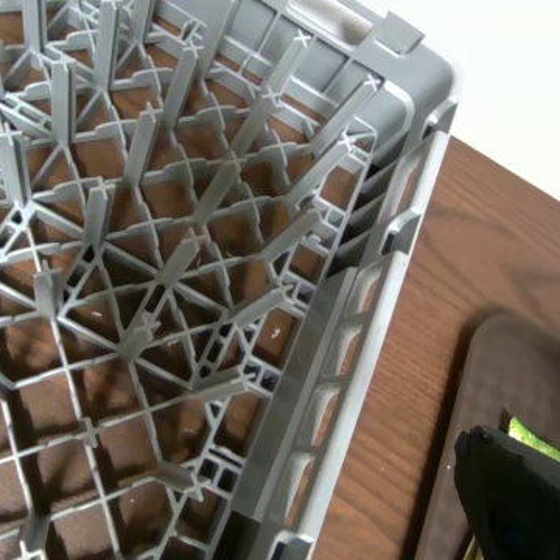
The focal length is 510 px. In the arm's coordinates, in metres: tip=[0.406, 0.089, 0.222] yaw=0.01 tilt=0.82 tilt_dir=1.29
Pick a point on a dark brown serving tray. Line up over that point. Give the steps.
Dark brown serving tray: pixel (532, 380)
Where the gripper would land: (95, 449)
Gap right in the image ≈ 0.337 m
Gap up in the image ≈ 0.053 m
Image right, in the arm's axes = (cos(yaw), sin(yaw)) = (cos(0.01), sin(0.01)) = (1.000, 0.010)
Image up, in the arm's axes = (-sin(yaw), cos(yaw)) = (-0.010, 1.000)
Move = gap right · image right + gap up · image up = 0.337 · (1.000, 0.010) + 0.053 · (-0.010, 1.000) = (0.336, 0.056) m
Target = tip + move = (0.406, 0.089) + (0.336, 0.056) = (0.742, 0.145) m
Length of the move = √(0.336² + 0.056²) = 0.341 m
Lined up before moving (within 0.02 m)? 0.341 ≥ 0.02, so no
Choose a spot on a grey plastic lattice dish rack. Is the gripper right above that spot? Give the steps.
Grey plastic lattice dish rack: pixel (69, 204)
Where the gripper would land: (95, 449)
Gap right in the image ≈ -0.028 m
Gap up in the image ≈ 0.153 m
Image right, in the arm's axes = (cos(yaw), sin(yaw)) = (cos(0.01), sin(0.01)) = (1.000, 0.010)
Image up, in the arm's axes = (-sin(yaw), cos(yaw)) = (-0.010, 1.000)
Move = gap right · image right + gap up · image up = -0.028 · (1.000, 0.010) + 0.153 · (-0.010, 1.000) = (-0.030, 0.153) m
Target = tip + move = (0.406, 0.089) + (-0.030, 0.153) = (0.376, 0.242) m
Length of the move = √((-0.030)² + 0.153²) = 0.156 m
Lined up (within 0.02 m)? 0.156 ≥ 0.02, so no
